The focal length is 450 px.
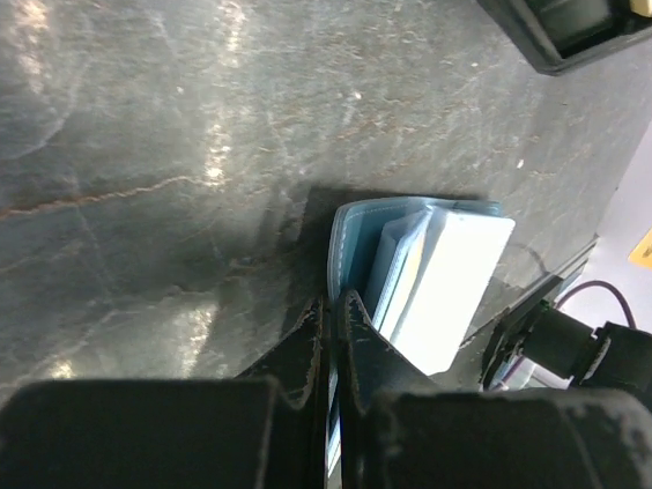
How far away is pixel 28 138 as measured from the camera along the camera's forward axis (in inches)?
3.06

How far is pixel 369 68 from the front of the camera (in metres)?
0.132

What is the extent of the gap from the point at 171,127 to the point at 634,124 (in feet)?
1.867

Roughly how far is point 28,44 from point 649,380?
492mm

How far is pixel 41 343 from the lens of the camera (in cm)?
9.6

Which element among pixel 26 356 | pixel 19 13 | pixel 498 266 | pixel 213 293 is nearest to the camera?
pixel 19 13

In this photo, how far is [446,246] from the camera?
183mm

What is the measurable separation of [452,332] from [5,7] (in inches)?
8.55

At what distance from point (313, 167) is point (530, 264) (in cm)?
34.7

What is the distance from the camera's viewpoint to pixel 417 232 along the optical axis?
16.2 centimetres

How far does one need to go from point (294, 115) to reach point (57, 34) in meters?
0.057

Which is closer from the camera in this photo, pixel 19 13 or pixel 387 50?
pixel 19 13

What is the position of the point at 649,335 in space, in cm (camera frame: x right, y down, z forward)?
(30.6, 8.6, 41.5)

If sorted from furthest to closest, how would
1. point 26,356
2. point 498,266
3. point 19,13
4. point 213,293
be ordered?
point 498,266 > point 213,293 > point 26,356 > point 19,13

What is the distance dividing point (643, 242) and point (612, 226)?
0.529 metres

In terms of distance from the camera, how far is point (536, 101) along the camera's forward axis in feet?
0.802

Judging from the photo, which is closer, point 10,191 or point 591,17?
point 10,191

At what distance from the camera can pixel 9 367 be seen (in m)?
0.094

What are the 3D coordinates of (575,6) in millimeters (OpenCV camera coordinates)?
(70, -67, 122)

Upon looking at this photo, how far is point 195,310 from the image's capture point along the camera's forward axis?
126 mm

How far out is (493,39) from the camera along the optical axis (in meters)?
0.178

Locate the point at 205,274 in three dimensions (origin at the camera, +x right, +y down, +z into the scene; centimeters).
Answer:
(-3.2, 0.8, 12.2)

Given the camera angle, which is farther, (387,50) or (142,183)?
(387,50)
